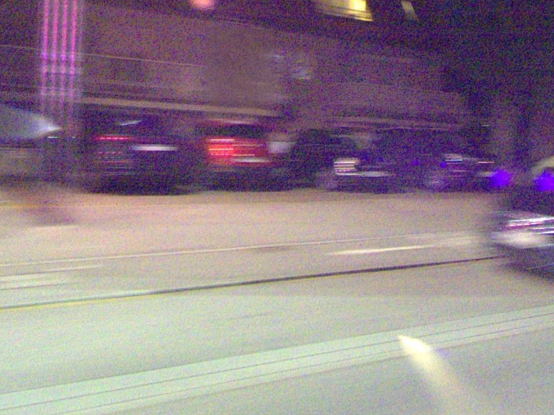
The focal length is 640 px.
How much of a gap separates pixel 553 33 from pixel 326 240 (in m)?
13.4

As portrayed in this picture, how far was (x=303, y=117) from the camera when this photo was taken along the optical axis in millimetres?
23775

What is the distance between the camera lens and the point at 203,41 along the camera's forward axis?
2164 centimetres

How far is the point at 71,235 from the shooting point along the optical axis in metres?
8.15

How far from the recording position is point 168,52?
21.1 meters

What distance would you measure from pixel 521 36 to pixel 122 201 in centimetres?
1288

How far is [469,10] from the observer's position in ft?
68.0

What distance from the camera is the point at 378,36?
24.4 m

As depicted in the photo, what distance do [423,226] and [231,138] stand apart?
211 inches

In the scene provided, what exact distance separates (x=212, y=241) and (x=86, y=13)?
14.0 metres

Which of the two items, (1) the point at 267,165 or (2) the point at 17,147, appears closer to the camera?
(1) the point at 267,165

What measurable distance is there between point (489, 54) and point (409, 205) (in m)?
8.96

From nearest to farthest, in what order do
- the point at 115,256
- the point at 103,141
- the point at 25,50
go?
1. the point at 115,256
2. the point at 103,141
3. the point at 25,50

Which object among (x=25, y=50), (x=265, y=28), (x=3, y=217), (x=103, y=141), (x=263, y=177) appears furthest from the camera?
(x=265, y=28)

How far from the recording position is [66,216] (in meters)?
9.20

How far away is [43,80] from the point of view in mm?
19378

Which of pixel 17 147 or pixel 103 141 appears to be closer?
pixel 103 141

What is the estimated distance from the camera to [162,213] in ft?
32.5

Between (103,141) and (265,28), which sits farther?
(265,28)

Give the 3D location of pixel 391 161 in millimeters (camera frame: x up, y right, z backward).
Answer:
(1018, 2665, -14697)

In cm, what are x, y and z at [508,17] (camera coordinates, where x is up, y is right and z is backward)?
(549, 697, -1857)

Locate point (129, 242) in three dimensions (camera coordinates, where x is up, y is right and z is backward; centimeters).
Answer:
(-40, -178, -794)

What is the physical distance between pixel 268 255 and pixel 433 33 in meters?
21.1
